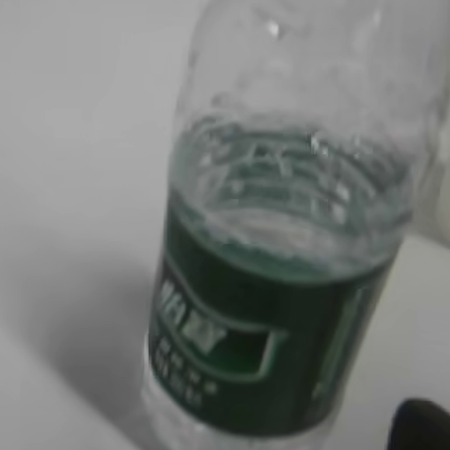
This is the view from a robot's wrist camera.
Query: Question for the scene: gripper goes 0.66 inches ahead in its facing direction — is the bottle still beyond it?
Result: Yes
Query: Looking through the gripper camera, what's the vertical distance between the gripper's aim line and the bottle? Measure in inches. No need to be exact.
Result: Move 1 inch up.
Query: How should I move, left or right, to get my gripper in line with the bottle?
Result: Right, I think.
